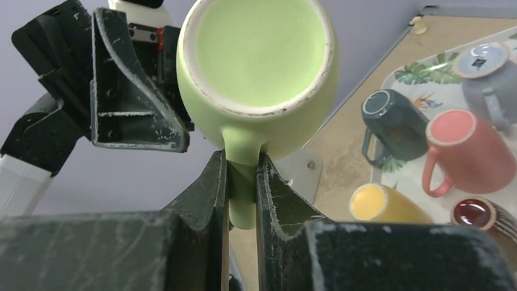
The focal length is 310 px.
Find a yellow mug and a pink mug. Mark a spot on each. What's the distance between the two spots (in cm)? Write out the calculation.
Yellow mug: at (380, 204), depth: about 39.8 cm
Pink mug: at (469, 151), depth: about 37.1 cm
Difference across the image: about 11.9 cm
Depth difference = 39.8 - 37.1 = 2.7 cm
Straight-line distance = sqrt(difference across the image^2 + depth difference^2) = sqrt(11.9^2 + 2.7^2) = 12.2 cm
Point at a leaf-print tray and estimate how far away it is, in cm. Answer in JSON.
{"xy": [424, 81], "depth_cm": 59.8}
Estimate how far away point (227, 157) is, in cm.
12.4
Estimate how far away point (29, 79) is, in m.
0.597
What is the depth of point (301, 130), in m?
0.127
